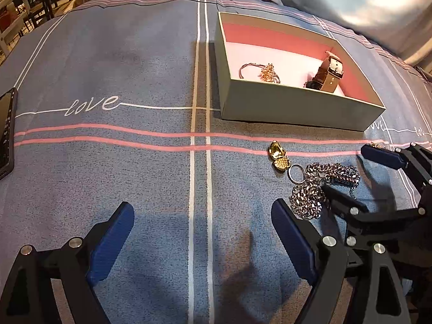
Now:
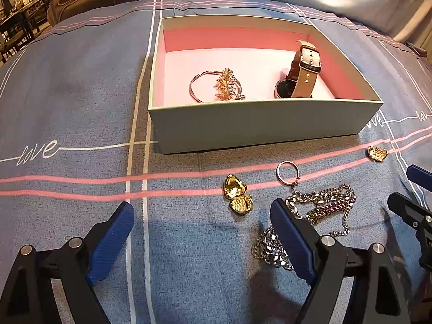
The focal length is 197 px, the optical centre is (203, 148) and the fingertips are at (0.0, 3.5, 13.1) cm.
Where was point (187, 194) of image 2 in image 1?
[242, 151]
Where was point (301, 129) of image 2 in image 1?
[324, 118]
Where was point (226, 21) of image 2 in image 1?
[267, 25]
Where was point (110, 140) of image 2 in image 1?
[173, 103]
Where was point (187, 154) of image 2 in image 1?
[241, 122]
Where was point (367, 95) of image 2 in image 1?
[374, 101]
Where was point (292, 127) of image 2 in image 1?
[318, 115]
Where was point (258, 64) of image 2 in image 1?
[292, 65]
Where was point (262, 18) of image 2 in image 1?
[294, 27]
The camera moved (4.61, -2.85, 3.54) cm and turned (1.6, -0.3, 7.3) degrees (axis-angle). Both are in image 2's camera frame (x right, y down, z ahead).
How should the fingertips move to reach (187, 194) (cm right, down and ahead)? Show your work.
Match in image 1: (242, 151)
Lens distortion: small
Corrected for the turn = (242, 151) rotated by (-1.6, 0.3, -7.3) degrees = (244, 151)
Parallax in x = 244 − 187 = 57 px
Pixels from centre = 244 − 203 = 41 px
Depth = (focal length × move right − pixels from centre × move ahead) ÷ parallax = (197 × 4.61 − 41 × 3.54) ÷ 57 = (908.17 − 145.14) ÷ 57 = 763.03 ÷ 57 = 13.4 cm
Right of the camera = (x − centre x) × depth ÷ focal length = (187 − 203) × 13.4 ÷ 197 = -1.1 cm
Down from the camera = (y − centre y) × depth ÷ focal length = (194 − 148) × 13.4 ÷ 197 = 3.1 cm
From the fingertips = (right, down, depth) − fingertips = (-1.1, 3.1, 13.4) − (0.0, 3.5, 13.1) = (-1.1, -0.4, 0.3) cm
Is that point where the fingertips would close? yes
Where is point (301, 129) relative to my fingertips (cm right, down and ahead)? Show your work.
Match in image 1: (324, 118)
Lens distortion: too large to triangulate
Estimated depth ≈ 14.0 cm
Right of the camera ≈ 7.7 cm
Down from the camera ≈ -1.5 cm
From the fingertips = (right, down, depth) − fingertips = (7.7, -1.5, 14.0) − (0.0, 3.5, 13.1) = (7.7, -5.0, 0.9) cm
Is that point where the fingertips would close? no
